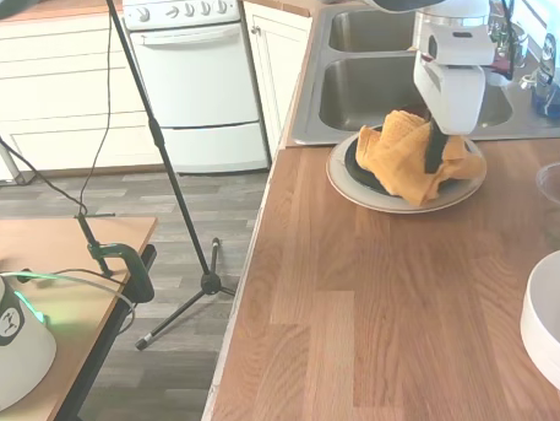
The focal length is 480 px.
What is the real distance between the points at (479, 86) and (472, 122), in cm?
4.1
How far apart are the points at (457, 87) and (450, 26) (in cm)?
7.7
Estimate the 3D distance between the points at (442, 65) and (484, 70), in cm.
4.5
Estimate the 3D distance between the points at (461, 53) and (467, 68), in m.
0.02
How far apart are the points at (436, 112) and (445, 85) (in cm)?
5.8
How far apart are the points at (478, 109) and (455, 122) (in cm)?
2.8
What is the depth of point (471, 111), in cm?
53.7
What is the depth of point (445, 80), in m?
0.53
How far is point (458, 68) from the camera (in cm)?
53.5
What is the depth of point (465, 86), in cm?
52.9
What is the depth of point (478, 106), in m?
0.54
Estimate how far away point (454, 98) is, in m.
0.53
